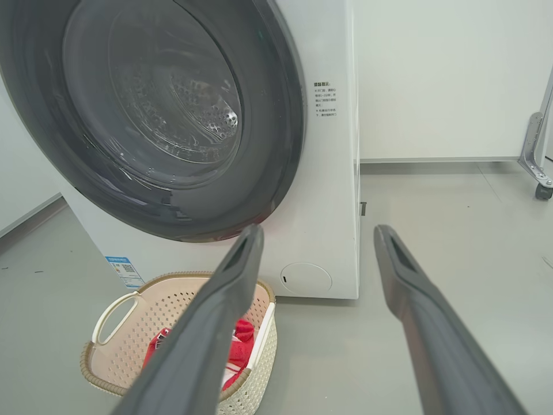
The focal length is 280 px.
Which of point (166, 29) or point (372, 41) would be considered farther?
point (372, 41)

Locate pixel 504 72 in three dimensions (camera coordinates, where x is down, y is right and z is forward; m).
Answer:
(-0.415, 0.693, 0.799)

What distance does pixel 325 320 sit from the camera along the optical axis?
0.60 metres

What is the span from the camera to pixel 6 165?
1104 mm

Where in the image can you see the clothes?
(238, 346)

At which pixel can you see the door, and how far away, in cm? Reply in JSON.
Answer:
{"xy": [273, 144], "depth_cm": 40.4}

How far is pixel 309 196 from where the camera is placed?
47.8cm

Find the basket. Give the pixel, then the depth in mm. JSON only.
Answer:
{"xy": [162, 309], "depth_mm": 605}

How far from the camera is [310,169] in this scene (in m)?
0.45

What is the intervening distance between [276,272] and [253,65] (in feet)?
1.28

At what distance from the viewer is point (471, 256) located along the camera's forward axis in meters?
0.66

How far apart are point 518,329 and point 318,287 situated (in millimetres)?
407

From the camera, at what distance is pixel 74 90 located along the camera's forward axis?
499 millimetres

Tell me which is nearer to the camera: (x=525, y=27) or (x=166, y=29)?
(x=166, y=29)

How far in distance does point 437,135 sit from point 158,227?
3.060 ft

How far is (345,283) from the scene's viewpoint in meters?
0.57

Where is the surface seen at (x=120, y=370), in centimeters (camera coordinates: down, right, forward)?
(28.4, -27.4, 49.3)

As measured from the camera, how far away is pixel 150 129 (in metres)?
0.53

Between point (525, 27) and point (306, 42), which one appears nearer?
point (306, 42)

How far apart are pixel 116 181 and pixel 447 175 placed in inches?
42.13
